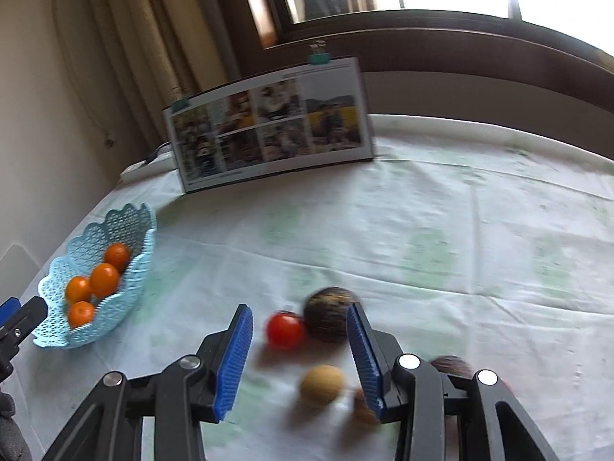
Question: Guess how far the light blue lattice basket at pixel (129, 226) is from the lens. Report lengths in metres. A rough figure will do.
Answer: 0.31 m, roughly.

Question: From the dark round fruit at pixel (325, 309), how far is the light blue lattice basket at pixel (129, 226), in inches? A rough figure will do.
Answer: Close to 11 in.

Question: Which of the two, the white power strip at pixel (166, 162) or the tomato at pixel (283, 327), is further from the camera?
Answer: The farther one is the white power strip.

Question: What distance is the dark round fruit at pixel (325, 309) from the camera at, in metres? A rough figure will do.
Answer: Approximately 0.17 m.

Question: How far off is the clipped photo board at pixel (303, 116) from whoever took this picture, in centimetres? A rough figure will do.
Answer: The clipped photo board at pixel (303, 116) sits about 33 cm away.

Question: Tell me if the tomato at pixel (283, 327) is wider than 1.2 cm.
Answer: Yes.

